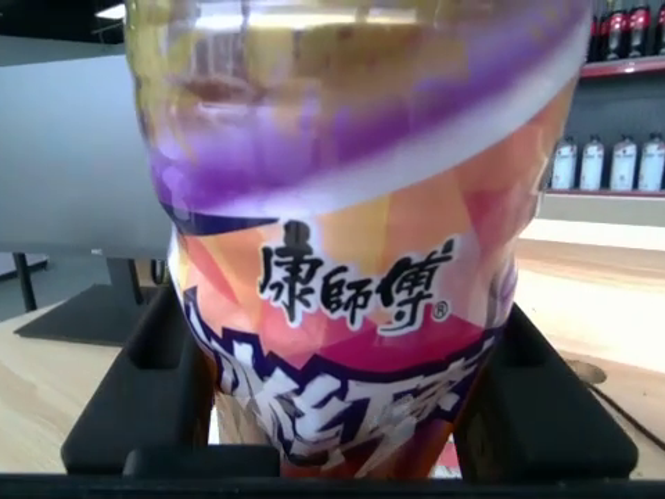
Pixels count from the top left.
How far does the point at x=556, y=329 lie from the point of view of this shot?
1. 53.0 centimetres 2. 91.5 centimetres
1.
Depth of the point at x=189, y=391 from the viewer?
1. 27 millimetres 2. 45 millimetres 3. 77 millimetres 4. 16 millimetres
3.
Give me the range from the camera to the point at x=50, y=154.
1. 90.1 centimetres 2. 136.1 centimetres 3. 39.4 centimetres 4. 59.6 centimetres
4.
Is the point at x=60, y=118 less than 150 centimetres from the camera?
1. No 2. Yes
2.
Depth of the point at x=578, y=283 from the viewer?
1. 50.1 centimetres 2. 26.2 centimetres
1.
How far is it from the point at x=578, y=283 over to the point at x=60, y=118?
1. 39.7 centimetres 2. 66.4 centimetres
2.
